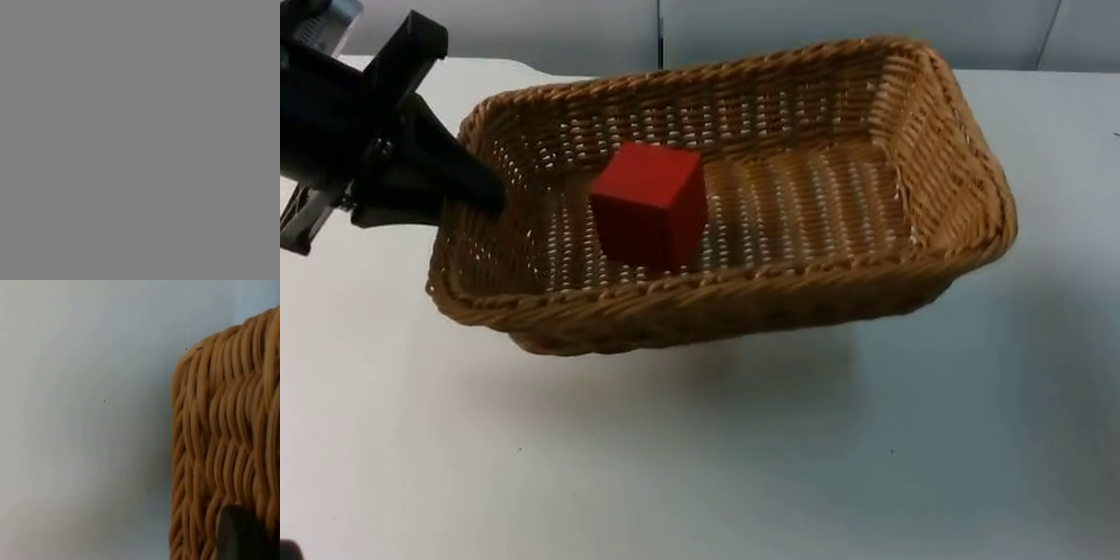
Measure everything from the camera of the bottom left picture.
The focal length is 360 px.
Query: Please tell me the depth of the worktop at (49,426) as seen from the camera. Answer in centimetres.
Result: 18.4 centimetres
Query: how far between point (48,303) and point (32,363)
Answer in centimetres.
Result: 3.1 centimetres
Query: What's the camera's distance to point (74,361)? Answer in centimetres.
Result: 19.0 centimetres
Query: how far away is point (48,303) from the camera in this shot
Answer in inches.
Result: 7.1 inches
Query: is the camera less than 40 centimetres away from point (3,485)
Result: yes
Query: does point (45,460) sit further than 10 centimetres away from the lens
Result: yes
